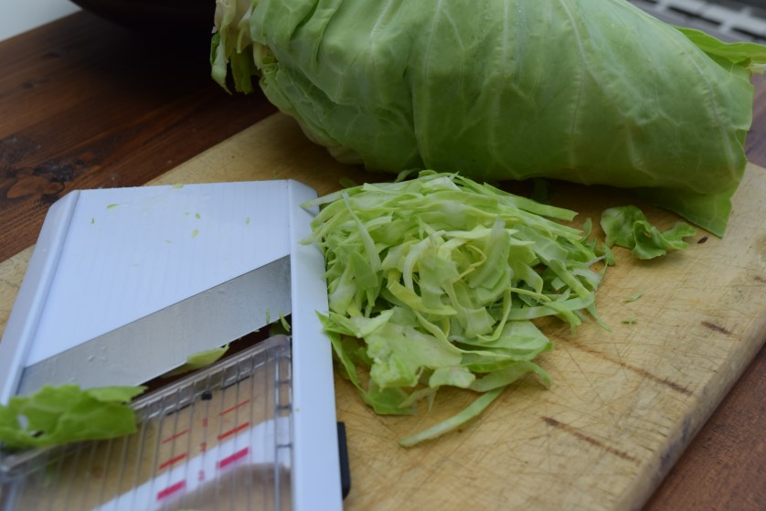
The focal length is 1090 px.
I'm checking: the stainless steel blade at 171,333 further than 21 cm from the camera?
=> Yes.
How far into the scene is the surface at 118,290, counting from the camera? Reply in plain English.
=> About 40.6 cm.
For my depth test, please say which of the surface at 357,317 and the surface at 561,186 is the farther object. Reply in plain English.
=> It would be the surface at 561,186.
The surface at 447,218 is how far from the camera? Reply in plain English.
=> Around 43.5 cm.
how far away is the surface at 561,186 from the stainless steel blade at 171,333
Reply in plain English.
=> About 19.6 cm.
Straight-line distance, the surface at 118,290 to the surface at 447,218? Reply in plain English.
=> Around 13.1 cm, point to point.
